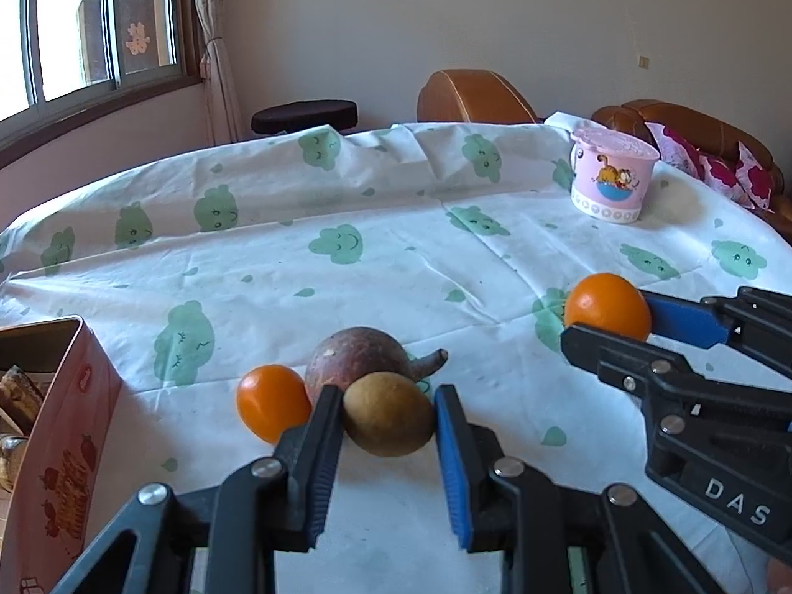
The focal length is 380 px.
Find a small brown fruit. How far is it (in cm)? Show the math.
Position in the image: (390, 417)
Edges: (389, 372), (389, 456)
Size in the image = 456 − 372 = 84 px
True size ≈ 2.5 cm
Distance from the camera = focal length × true size ÷ size in the image = 380 × 2.5 ÷ 84 = 11.3 cm
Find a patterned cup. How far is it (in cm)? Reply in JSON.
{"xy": [610, 162], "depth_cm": 31.2}
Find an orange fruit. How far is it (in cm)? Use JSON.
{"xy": [607, 302], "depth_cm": 12.9}
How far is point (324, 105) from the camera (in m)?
1.91
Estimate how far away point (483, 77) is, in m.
1.26
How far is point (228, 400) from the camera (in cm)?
17.9
